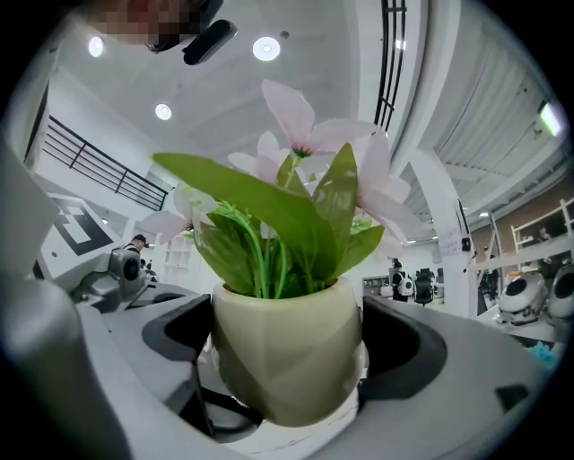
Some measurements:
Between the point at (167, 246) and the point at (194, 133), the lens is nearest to the point at (167, 246).
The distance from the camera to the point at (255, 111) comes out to three hundred forty-four centimetres.
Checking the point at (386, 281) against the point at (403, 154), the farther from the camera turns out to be the point at (386, 281).
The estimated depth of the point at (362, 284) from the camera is three hundred sixty-nine centimetres.
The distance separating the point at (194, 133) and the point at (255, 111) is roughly two hundred thirty-nine centimetres.
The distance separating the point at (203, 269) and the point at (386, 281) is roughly four hundred ninety-two centimetres.
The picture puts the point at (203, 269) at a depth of two hundred twenty-seven centimetres.
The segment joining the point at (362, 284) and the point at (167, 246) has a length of five hundred twenty-six centimetres.
